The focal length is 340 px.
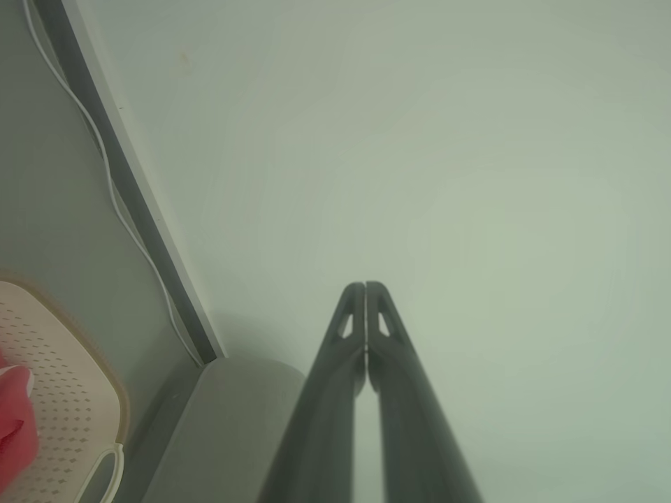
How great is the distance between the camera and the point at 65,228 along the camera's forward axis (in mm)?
594

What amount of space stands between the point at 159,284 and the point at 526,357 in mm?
906

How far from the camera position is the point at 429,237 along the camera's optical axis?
67.9 cm

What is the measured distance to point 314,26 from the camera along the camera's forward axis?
1.735 feet

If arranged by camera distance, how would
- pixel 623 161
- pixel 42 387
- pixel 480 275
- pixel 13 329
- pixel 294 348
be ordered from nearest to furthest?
pixel 13 329
pixel 42 387
pixel 623 161
pixel 480 275
pixel 294 348

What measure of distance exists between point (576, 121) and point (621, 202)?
0.621 feet

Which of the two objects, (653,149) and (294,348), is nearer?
(653,149)

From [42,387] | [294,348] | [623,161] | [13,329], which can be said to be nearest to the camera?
[13,329]

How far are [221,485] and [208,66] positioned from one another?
0.679 metres

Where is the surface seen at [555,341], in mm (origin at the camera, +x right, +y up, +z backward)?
(534, -218, -757)

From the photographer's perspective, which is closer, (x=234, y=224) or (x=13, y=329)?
(x=13, y=329)

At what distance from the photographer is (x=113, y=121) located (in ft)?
2.111

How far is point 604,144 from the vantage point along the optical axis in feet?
1.746

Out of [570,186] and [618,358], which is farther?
[618,358]

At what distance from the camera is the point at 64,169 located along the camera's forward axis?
1.976 feet

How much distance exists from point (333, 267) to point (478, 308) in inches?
13.59

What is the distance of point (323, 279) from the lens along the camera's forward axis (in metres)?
0.772

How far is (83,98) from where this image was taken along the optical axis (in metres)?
0.628

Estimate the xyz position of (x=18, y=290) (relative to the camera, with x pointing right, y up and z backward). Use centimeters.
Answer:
(-32.6, -4.1, -36.9)

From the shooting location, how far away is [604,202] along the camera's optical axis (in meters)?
0.580

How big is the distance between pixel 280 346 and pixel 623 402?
3.156 feet

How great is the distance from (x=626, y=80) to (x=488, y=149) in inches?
8.98

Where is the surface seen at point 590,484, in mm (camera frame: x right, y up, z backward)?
(903, -832, -1045)
